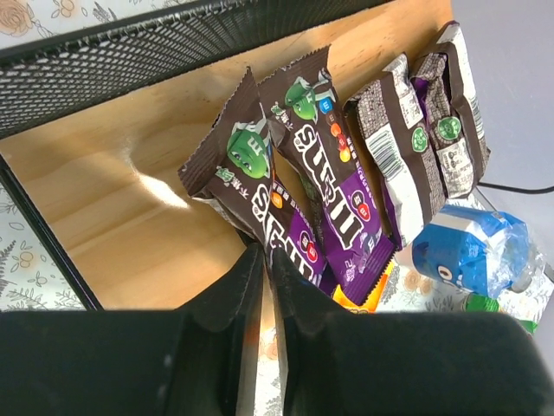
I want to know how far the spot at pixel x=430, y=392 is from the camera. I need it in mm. 29 mm.
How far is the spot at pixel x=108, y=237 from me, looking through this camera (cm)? 15.5 cm.
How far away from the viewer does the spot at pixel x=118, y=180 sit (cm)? 15.3 cm.
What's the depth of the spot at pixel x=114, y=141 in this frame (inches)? 5.9 in.
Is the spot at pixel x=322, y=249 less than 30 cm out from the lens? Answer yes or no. Yes.
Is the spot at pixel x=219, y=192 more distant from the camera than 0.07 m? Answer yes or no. Yes.
